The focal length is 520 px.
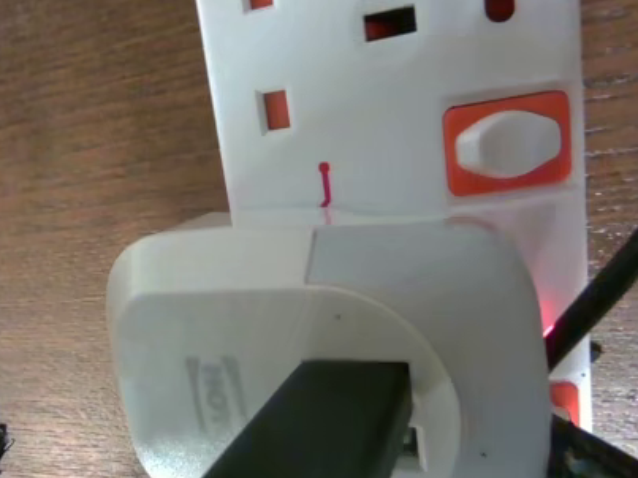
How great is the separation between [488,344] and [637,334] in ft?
0.230

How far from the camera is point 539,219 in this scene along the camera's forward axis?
3.75 inches

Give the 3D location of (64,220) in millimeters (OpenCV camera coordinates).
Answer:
(-75, -5, 143)

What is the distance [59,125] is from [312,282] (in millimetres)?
106

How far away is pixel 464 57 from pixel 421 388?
55mm

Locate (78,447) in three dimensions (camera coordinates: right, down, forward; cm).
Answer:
(-7.9, 6.9, 16.1)

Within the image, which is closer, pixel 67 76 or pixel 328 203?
pixel 328 203

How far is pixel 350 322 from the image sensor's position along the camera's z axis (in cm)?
6.8

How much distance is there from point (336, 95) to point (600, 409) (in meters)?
0.093

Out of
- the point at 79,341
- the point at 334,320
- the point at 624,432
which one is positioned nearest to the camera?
the point at 334,320

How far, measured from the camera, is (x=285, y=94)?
3.75 inches

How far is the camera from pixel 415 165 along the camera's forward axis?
0.305 ft

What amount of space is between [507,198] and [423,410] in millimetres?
43

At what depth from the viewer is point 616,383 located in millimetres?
123

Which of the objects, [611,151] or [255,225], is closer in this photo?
[255,225]

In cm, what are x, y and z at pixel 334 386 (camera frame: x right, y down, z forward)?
(0.2, 1.8, 6.2)

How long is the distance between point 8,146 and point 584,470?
155mm

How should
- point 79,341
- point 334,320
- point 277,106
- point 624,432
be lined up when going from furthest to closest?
1. point 79,341
2. point 624,432
3. point 277,106
4. point 334,320

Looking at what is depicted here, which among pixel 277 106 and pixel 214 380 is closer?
pixel 214 380

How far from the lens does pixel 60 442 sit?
6.40 inches

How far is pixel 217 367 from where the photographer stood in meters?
0.074

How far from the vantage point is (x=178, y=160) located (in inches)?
5.16

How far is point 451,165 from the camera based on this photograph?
0.093m
